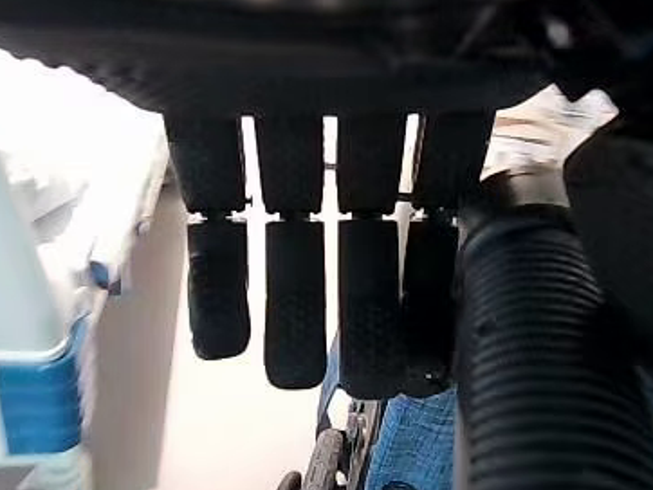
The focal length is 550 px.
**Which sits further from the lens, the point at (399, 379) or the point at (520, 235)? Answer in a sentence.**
The point at (399, 379) is farther.

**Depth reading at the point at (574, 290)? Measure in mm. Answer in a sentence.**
That's 68 mm.

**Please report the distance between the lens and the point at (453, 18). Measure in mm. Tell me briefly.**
58 mm or so.

